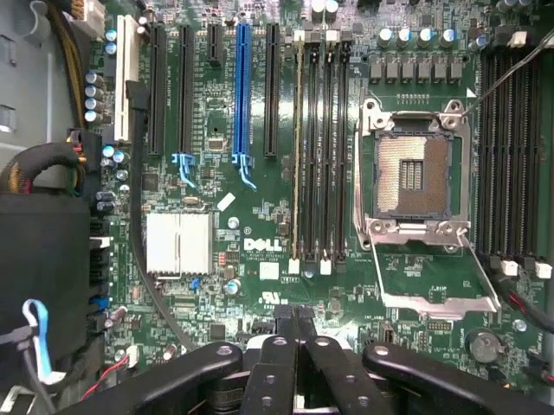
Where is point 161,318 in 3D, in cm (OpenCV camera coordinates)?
(-8.3, 7.8, 24.7)

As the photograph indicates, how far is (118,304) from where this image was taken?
24.9 cm

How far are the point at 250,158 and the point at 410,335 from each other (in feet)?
0.541

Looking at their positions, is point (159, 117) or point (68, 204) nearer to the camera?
point (68, 204)

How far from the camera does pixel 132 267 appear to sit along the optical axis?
24.8cm

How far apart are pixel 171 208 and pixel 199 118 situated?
0.067 m

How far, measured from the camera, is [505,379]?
0.746ft

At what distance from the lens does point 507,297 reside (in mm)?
210

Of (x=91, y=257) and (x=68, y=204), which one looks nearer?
(x=68, y=204)

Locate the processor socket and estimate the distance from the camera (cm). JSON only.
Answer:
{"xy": [414, 177], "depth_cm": 23.1}

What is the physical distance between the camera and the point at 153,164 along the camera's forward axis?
0.806 feet

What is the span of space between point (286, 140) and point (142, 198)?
0.366 ft

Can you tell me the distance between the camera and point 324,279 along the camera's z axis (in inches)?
9.36

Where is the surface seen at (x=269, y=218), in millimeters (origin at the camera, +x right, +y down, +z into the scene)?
(-4, 5, 240)

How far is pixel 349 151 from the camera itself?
234 mm

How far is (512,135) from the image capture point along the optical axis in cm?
22.5

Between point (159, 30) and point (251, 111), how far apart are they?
3.32 inches
